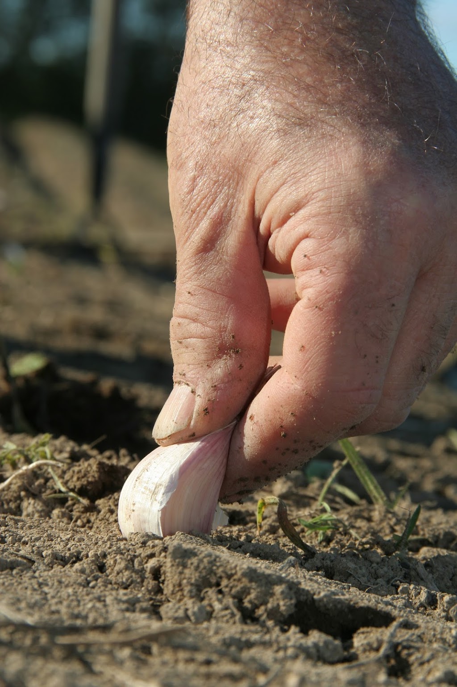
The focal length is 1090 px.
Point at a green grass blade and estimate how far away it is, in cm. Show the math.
Location: (363, 474)
Opposite edges: (341, 439), (386, 507)
Size in pixels = √((386 - 341)² + (507 - 439)²) = 82 px
Real size ≈ 2.3 cm
Distance = focal length × real size / size in pixels = 1090 × 2.3 / 82 = 30.6 cm
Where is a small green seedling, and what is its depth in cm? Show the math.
Location: (324, 523)
Opposite edges: (299, 522), (345, 523)
Size in pixels = √((345 - 299)² + (523 - 522)²) = 46 px
Real size ≈ 1.2 cm
Distance = focal length × real size / size in pixels = 1090 × 1.2 / 46 = 28.4 cm
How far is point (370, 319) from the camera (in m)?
0.239
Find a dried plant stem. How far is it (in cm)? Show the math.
Location: (283, 523)
Opposite edges: (261, 499), (313, 556)
Size in pixels = √((313 - 261)² + (556 - 499)²) = 77 px
Real size ≈ 1.8 cm
Distance = focal length × real size / size in pixels = 1090 × 1.8 / 77 = 25.5 cm
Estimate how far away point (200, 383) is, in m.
0.258
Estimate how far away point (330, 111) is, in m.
0.245
